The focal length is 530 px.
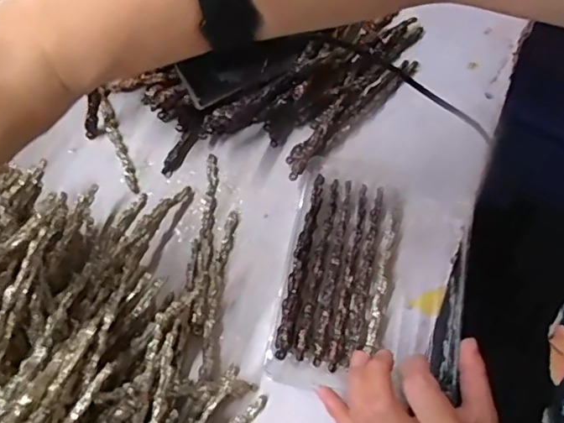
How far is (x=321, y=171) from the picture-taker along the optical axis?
1.483 feet

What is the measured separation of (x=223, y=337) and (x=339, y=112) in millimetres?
218

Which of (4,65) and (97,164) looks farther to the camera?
(97,164)

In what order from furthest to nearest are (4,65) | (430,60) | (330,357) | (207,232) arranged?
(430,60)
(207,232)
(330,357)
(4,65)

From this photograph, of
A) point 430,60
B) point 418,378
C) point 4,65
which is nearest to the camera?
point 4,65

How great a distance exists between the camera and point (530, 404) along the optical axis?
0.53 meters

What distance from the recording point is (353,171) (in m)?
0.46

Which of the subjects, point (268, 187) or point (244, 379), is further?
point (268, 187)

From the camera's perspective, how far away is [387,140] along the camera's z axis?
0.47 meters

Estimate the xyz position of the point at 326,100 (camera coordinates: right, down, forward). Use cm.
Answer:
(4.1, -10.1, 48.1)

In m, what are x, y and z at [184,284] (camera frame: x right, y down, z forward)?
(-0.078, 0.059, 0.428)

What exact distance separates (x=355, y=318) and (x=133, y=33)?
0.854 feet

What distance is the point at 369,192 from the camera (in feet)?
1.48

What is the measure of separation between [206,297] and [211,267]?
26 millimetres

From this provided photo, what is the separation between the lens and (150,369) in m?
0.36

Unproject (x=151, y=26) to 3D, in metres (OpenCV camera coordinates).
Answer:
(-0.063, -0.090, 0.262)

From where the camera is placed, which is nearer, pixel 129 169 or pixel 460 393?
pixel 460 393

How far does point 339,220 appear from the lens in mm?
442

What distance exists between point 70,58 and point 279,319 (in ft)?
0.76

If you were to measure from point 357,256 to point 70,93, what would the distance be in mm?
248

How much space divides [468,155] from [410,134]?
5.2cm

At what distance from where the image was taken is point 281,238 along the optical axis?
1.486 feet

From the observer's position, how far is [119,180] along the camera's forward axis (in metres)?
0.48
